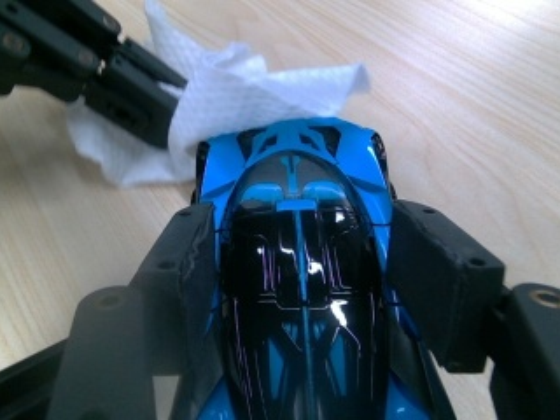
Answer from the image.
Input: Depth to the glossy blue-and-black toy car near [301, 263], please. Measure in inches.
Output: Its depth is about 3.8 inches.
Input: Depth to the point at [34, 308], please. Measure in inches.
Output: Its depth is about 5.1 inches.
Input: Depth to the point at [452, 158], please. Measure in inches.
Output: Its depth is about 6.3 inches.
Input: Depth to the point at [538, 98], please. Measure in inches.
Output: Its depth is about 7.0 inches.
Input: Depth to the point at [464, 384], please. Measure in inches.
Output: Its depth is about 4.4 inches.
Input: Depth to the point at [476, 270], please. Measure in inches.
Output: Its depth is about 2.5 inches.
Input: The point at [254, 272] or the point at [4, 294]: which one is farther away from the camera?
Output: My answer is the point at [4, 294].
Input: Distance between the point at [254, 272] and the glossy blue-and-black toy car near [301, 263] please
Measure in inches.
Output: Estimated: 0.5 inches.
